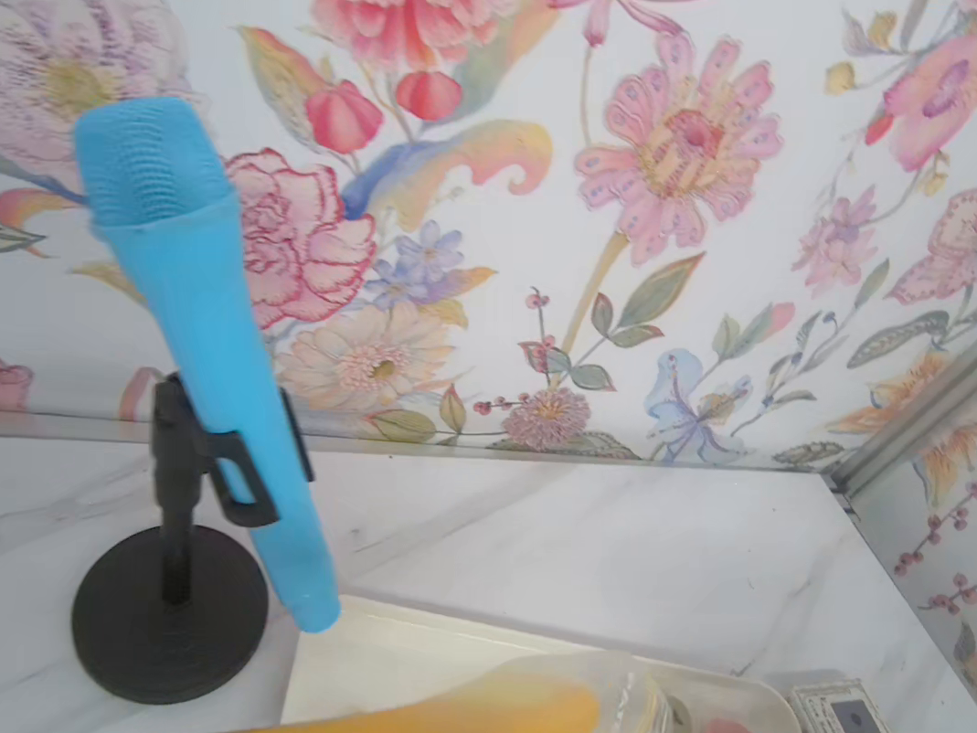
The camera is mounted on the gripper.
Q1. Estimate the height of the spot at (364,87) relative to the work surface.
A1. approx. 26.1 cm

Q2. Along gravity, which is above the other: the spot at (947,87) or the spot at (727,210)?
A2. the spot at (947,87)

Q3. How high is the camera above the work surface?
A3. approx. 39.6 cm

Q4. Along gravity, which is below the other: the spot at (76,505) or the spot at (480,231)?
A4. the spot at (76,505)

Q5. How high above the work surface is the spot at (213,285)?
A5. approx. 25.3 cm

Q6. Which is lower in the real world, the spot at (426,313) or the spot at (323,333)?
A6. the spot at (323,333)

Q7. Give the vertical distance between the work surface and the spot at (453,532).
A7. approx. 0.0 cm

